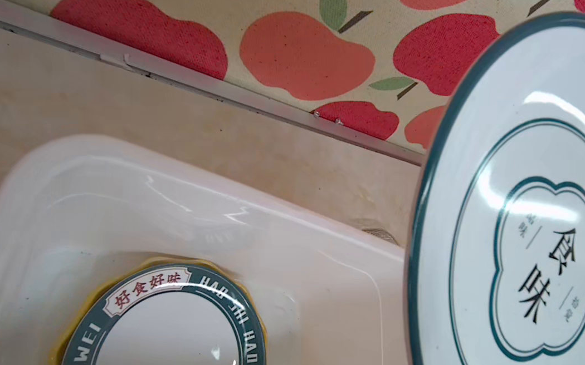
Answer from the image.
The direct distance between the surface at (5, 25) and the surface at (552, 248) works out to 46 centimeters.
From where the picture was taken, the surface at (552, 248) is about 15 centimeters away.
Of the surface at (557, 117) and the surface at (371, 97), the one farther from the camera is the surface at (371, 97).
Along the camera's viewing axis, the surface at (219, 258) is 35 centimeters out.
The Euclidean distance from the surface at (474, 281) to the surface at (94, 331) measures 29 centimeters.
